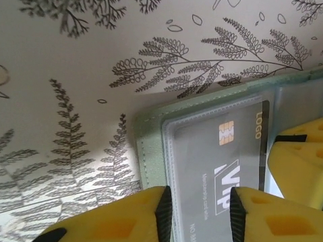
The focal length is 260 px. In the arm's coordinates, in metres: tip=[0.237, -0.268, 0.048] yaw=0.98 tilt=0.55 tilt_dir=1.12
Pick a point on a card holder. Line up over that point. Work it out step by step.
Card holder: pixel (152, 143)
Spot straight below the gripper: (170, 163)
Error right in the image ≈ -0.006 m
Error up in the image ≈ 0.011 m
Image right, in the arm's axes = (cos(yaw), sin(yaw)) = (cos(0.98), sin(0.98)) = (0.557, 0.830)
Image up, in the arm's axes = (-sin(yaw), cos(yaw)) = (-0.830, 0.557)
Move = error right × image right + error up × image up = -0.006 × (0.557, 0.830) + 0.011 × (-0.830, 0.557) = (-0.012, 0.001) m
New position = tip + move = (0.237, -0.268) + (-0.012, 0.001) = (0.225, -0.267) m
Length of the move = √((-0.012)² + 0.001²) = 0.012 m
Lined up already (within 0.02 m)? 0.012 < 0.02, so yes
